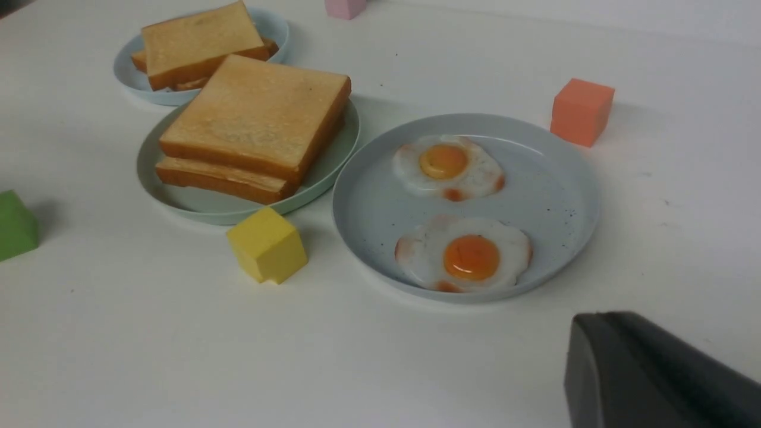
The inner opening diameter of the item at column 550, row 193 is 17.9 centimetres.
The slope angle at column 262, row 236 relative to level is 2 deg.
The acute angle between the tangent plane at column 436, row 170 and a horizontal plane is 14 deg.
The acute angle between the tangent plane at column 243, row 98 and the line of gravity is 82 deg.
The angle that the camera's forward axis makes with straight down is 45 deg.
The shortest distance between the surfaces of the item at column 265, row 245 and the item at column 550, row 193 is 2.8 centimetres.
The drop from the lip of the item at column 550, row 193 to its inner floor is 1.6 centimetres.
